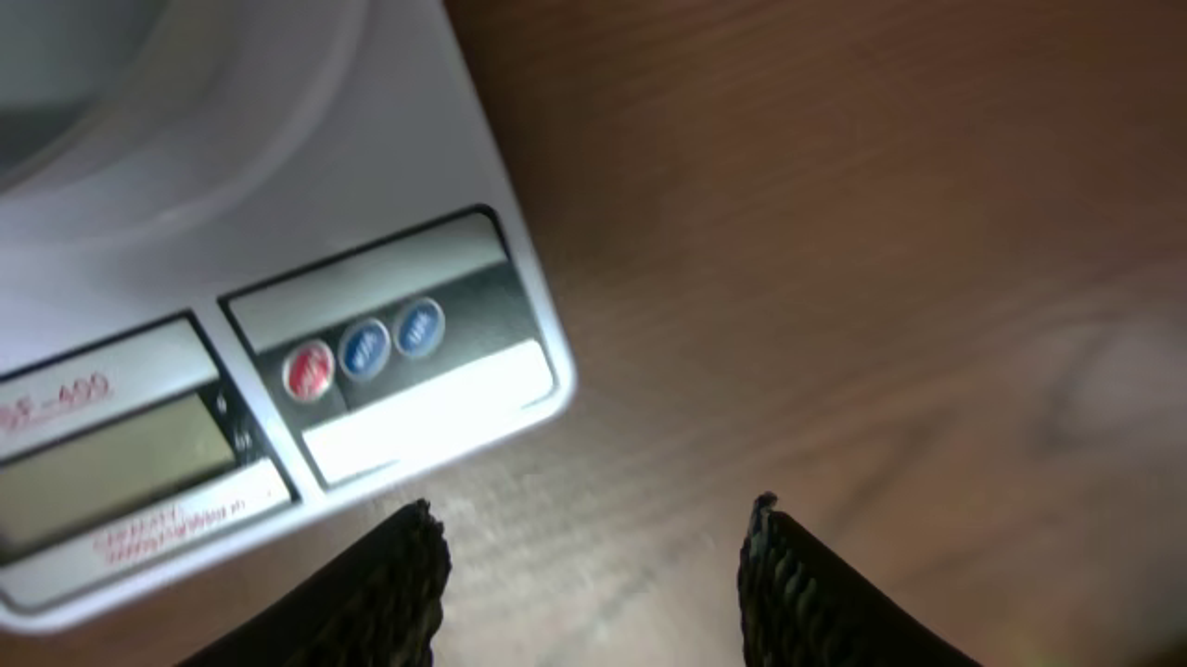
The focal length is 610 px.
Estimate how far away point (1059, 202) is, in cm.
22.4
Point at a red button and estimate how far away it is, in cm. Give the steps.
Position in the image: (306, 371)
Endpoints: (308, 341), (308, 401)
Size in the image = 401 - 341 = 60 px
Actual size ≈ 1.5 cm
Distance from the camera = focal length * actual size / size in the image = 610 * 1.5 / 60 = 15.2 cm
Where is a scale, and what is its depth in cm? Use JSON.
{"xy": [282, 336], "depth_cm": 14.4}
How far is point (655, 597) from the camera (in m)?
0.204
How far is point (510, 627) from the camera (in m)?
0.192
